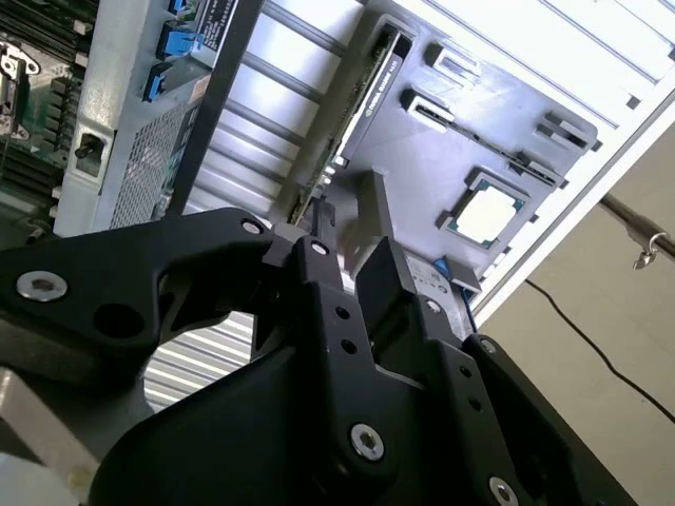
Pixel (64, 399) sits 61 millimeters from the camera.
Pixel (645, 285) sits 1402 millimeters from the camera.
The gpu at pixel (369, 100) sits 261 millimeters from the camera.
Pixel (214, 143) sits 356 millimeters from the camera.
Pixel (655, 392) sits 1684 millimeters from the camera.
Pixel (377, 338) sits 124 millimeters from the camera.
